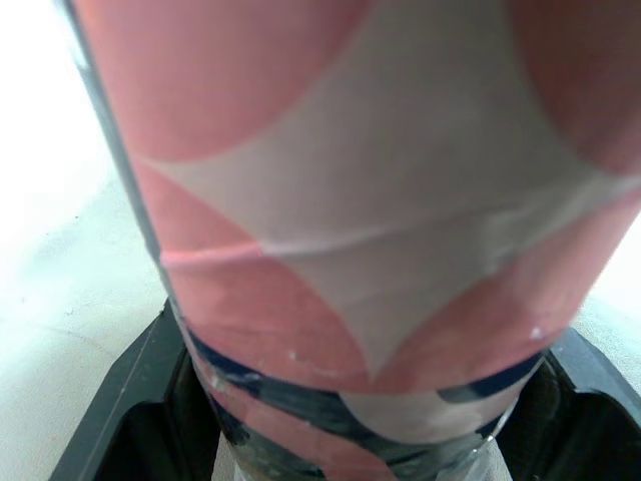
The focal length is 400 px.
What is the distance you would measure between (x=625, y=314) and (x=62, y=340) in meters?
0.142

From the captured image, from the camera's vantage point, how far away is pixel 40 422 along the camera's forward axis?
87 millimetres

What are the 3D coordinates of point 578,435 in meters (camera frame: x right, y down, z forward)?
(0.041, 0.031, 0.062)

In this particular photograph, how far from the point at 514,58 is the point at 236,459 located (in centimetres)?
7.6

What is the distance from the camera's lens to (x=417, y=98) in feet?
0.131

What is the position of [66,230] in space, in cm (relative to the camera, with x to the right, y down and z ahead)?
(-8.1, -0.3, 12.3)

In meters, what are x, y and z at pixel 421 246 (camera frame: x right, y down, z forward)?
(0.012, 0.001, 0.047)

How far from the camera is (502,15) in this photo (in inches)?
1.46

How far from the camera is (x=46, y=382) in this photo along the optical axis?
0.093 metres

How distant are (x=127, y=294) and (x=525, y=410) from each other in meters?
0.100

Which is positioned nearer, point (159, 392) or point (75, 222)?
point (159, 392)

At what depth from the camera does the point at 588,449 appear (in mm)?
61

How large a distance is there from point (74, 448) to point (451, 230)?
61 millimetres

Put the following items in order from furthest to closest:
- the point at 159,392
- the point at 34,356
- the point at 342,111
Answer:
the point at 34,356
the point at 159,392
the point at 342,111

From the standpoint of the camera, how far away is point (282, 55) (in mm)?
39

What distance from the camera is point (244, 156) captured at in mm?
44

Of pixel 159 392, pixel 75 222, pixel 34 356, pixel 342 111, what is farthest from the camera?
pixel 75 222

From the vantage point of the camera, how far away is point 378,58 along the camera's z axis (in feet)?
0.125

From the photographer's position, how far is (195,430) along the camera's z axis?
68 mm

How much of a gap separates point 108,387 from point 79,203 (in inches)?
3.63

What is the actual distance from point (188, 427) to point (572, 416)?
62 mm

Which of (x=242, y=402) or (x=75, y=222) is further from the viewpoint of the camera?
(x=75, y=222)
